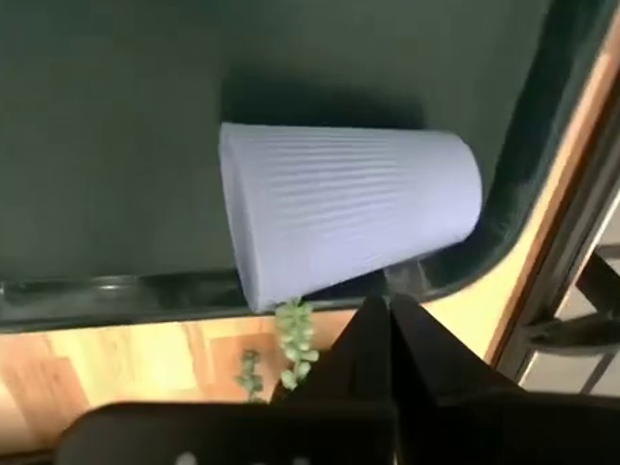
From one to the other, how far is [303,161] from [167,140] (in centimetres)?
7.9

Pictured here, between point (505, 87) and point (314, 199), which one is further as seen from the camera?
point (505, 87)

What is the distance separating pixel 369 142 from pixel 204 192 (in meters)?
0.094

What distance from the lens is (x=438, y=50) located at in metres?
0.210

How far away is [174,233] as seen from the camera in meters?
0.246

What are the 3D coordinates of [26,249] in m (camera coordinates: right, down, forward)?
(-0.149, 0.009, 0.237)

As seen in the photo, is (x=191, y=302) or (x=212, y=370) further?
(x=212, y=370)

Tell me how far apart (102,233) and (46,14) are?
0.346 ft

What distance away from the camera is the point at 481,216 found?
0.874 ft

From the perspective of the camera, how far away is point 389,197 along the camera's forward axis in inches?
7.27

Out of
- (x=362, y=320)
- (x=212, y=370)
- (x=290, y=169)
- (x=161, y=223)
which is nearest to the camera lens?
(x=362, y=320)

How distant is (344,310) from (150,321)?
4.58 inches

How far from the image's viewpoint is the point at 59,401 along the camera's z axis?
0.308 meters

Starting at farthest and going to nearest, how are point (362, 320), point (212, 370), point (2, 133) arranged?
point (212, 370) → point (2, 133) → point (362, 320)

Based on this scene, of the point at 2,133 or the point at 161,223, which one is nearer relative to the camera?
the point at 2,133

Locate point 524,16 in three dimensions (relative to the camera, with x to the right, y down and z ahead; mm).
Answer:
(103, -104, 206)

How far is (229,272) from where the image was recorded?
10.39 inches

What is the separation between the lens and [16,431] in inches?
12.50

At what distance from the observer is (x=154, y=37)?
189 mm

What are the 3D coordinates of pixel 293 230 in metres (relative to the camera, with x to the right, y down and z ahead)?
(-0.006, -0.001, 0.168)

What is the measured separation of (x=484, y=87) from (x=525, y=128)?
0.033 metres

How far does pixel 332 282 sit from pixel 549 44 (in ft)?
0.516

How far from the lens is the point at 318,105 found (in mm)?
217
